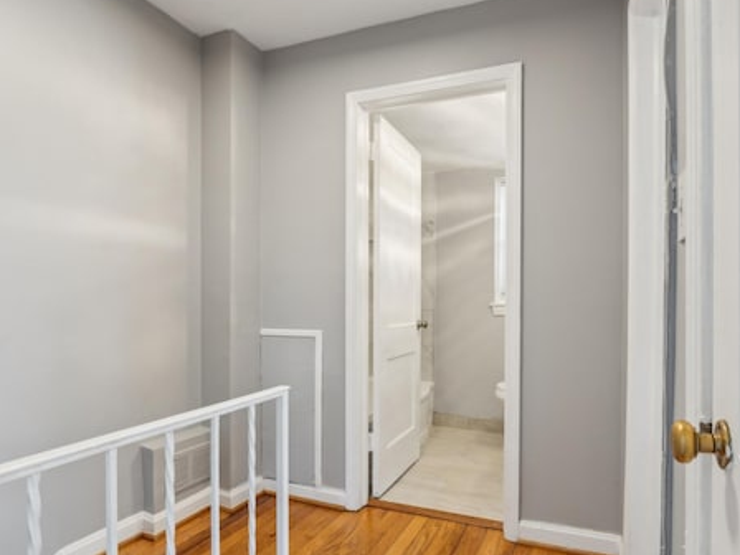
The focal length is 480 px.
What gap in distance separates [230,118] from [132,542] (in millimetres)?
2041

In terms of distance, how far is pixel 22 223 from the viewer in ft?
5.79

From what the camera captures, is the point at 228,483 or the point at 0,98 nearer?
the point at 0,98

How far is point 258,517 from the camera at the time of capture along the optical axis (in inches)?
89.9

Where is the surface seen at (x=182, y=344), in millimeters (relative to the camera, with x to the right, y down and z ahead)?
(-939, 341, 2412)

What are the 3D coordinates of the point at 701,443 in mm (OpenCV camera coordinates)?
(437, 220, 610)

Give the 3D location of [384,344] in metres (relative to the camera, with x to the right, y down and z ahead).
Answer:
(0.08, 0.37, 2.61)

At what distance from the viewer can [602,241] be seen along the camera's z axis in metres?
1.96

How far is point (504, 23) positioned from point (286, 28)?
1076 millimetres

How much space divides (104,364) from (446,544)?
1.65 meters

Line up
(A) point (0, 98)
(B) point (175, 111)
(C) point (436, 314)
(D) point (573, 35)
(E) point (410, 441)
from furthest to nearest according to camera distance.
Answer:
1. (C) point (436, 314)
2. (E) point (410, 441)
3. (B) point (175, 111)
4. (D) point (573, 35)
5. (A) point (0, 98)

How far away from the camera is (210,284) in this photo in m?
2.48

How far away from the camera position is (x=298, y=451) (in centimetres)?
251

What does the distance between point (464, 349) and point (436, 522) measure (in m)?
2.05

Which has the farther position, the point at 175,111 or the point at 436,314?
the point at 436,314

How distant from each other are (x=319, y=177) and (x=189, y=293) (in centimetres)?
89

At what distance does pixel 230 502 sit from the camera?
239 cm

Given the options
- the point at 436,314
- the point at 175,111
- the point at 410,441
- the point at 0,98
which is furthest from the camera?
the point at 436,314

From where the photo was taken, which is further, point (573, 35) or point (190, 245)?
point (190, 245)

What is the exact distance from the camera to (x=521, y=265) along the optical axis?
2.09 metres

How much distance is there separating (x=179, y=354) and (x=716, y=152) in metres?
2.31

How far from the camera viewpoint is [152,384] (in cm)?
224

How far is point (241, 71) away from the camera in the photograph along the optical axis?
2572 millimetres
